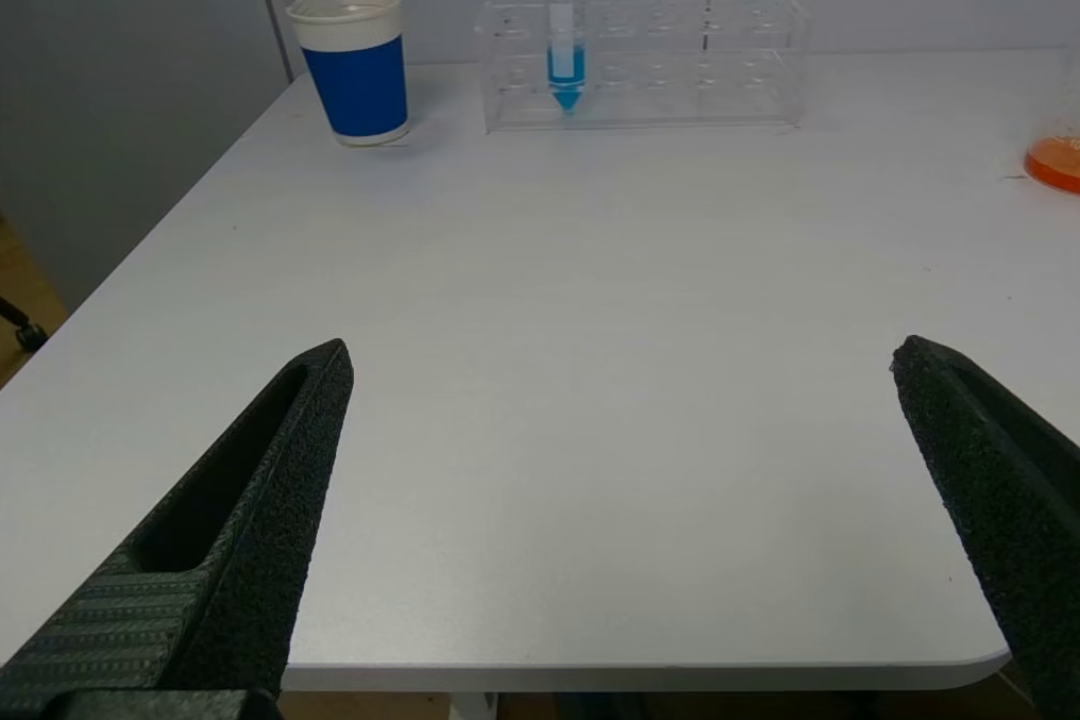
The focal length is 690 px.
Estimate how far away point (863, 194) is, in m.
0.446
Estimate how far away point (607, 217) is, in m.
0.433
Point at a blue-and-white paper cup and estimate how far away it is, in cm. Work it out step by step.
Position in the image: (337, 49)
Endpoints: (311, 74), (404, 67)
Span in pixels = √((404 - 311)² + (74 - 67)²) = 93 px
Actual span ≈ 6.8 cm
Depth = focal length × actual span / span in pixels = 690 × 6.8 / 93 = 50.5 cm
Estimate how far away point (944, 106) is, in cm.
55.5
